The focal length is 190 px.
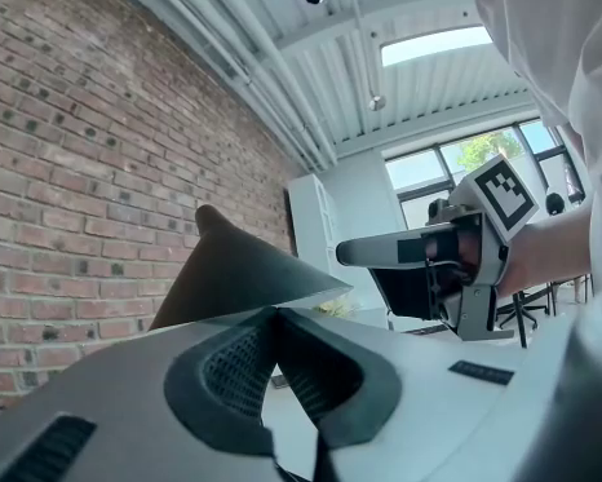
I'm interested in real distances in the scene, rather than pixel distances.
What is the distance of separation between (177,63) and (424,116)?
3.131 metres

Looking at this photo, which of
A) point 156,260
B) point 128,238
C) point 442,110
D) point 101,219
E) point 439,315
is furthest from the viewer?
point 442,110

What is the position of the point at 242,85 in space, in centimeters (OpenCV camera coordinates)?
(-44.6, -123.7, 122.0)

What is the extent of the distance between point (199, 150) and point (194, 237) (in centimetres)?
44.6

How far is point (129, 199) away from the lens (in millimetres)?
482

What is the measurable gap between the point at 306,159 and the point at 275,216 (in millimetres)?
1357

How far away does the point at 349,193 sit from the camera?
8.948 ft

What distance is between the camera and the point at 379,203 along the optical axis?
259.6cm

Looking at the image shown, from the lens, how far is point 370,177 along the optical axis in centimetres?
267.0

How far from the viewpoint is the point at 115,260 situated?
42.6cm

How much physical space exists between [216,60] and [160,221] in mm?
1344

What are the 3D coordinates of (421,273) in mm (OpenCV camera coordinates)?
(124, 35, 189)

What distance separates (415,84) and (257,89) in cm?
193.8

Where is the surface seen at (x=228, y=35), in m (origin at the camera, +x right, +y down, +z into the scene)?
(-0.415, -1.259, 0.758)

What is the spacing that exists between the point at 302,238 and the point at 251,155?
774 mm

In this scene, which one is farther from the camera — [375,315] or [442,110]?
[442,110]

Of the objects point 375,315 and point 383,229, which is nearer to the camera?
point 375,315

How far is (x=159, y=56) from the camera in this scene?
556 mm

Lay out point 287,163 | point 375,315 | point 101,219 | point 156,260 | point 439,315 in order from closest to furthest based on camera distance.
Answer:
1. point 439,315
2. point 101,219
3. point 156,260
4. point 375,315
5. point 287,163

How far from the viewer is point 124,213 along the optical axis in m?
0.464

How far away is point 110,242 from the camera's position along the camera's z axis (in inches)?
16.35

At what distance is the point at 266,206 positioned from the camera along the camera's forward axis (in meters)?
1.380

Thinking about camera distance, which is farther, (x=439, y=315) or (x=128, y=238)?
(x=128, y=238)
